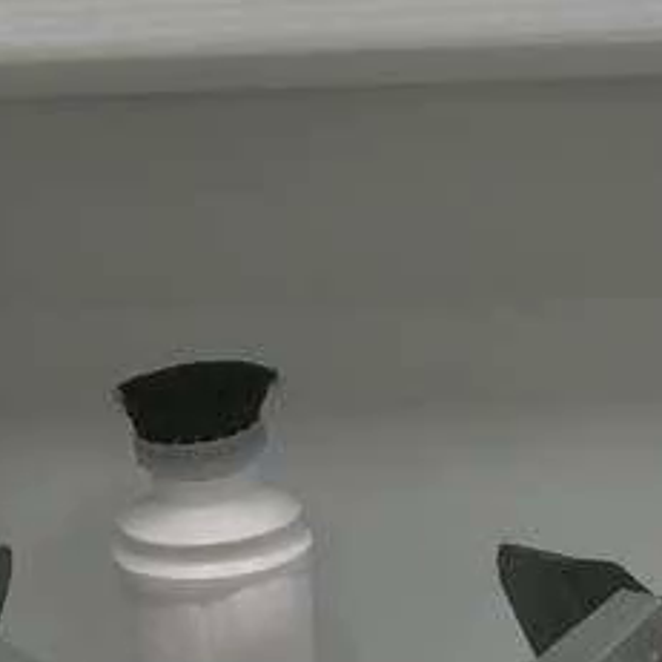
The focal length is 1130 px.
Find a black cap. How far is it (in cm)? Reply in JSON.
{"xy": [204, 399], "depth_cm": 21.6}
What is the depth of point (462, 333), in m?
0.280
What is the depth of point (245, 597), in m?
0.208
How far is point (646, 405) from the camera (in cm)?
28.3
